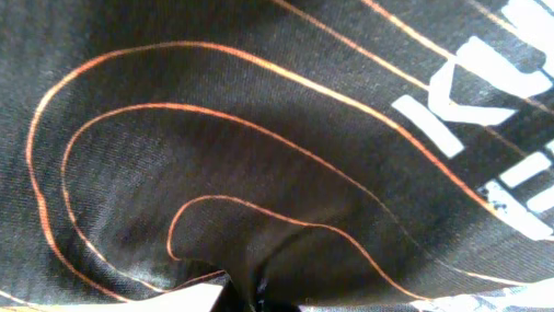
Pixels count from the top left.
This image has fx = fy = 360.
| point (x=84, y=64) range from camera (centimetres) | 6 |
| estimated depth of point (x=379, y=69) (centimetres) | 7 |
| estimated 3D distance, point (x=379, y=69) to point (x=231, y=223) (centimetres) | 5 |
| line length point (x=84, y=64) to point (x=252, y=252) (centimetres) | 6 |
| front-most of point (x=122, y=70), point (x=252, y=252) | point (x=122, y=70) |
| point (x=88, y=61) camera depth (centimetres) | 6 |
| point (x=231, y=223) z-depth (centimetres) | 9 |
| depth at point (x=34, y=195) (centimetres) | 7 |
